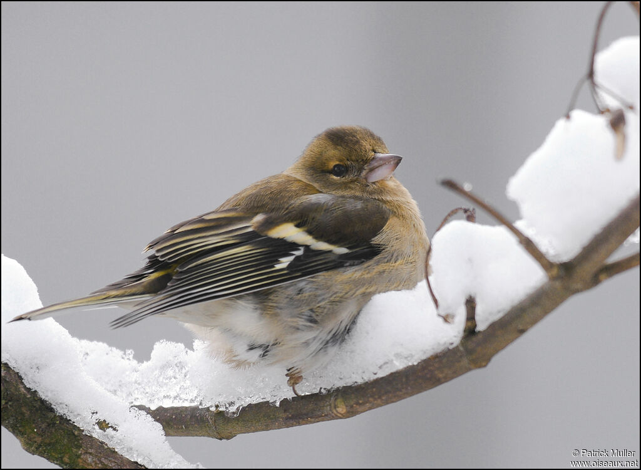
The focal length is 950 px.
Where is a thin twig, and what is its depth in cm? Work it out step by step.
Location: (509, 226)
Endpoints: (443, 180), (557, 271)
Size in the image = sqrt((557 - 443)**2 + (271 - 180)**2) = 146 px
Actual size ~ 4.7 cm
Depth = focal length * actual size / size in the image = 950 * 4.7 / 146 = 30.6 cm
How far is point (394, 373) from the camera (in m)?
0.391
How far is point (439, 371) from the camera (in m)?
0.368
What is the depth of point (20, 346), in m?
0.400
